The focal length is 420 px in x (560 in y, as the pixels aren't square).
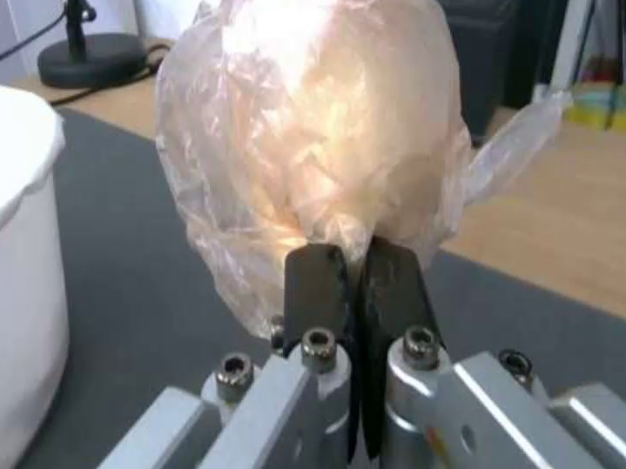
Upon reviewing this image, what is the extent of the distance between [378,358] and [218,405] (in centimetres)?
3.7

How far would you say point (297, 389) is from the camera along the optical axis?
0.254 ft

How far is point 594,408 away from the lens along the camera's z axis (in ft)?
0.243

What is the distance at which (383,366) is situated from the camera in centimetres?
9.8

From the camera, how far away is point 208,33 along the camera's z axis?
135 millimetres

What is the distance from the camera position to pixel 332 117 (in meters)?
0.116

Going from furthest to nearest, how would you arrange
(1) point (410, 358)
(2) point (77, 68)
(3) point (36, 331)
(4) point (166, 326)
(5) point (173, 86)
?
1. (2) point (77, 68)
2. (4) point (166, 326)
3. (3) point (36, 331)
4. (5) point (173, 86)
5. (1) point (410, 358)

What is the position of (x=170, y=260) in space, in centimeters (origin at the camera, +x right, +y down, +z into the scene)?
(-9.9, 1.4, 29.0)

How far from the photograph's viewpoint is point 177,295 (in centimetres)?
26.6

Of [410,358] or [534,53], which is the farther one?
[534,53]

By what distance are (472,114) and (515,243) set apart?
133 mm

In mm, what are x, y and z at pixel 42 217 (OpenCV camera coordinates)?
(-112, -5, 172)

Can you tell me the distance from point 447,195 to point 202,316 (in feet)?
0.548

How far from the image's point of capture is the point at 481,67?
380 millimetres

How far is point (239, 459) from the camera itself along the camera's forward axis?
0.064m

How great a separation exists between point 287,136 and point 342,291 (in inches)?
1.42

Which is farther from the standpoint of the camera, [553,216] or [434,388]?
[553,216]

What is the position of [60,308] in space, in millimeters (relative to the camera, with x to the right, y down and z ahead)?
(-125, 28, 205)

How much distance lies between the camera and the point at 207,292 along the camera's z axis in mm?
267

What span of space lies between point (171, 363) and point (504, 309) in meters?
0.195

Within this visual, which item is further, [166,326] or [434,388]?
[166,326]

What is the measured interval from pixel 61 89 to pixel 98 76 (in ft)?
0.176

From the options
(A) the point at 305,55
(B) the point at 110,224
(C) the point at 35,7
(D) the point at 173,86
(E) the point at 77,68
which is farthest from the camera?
(C) the point at 35,7
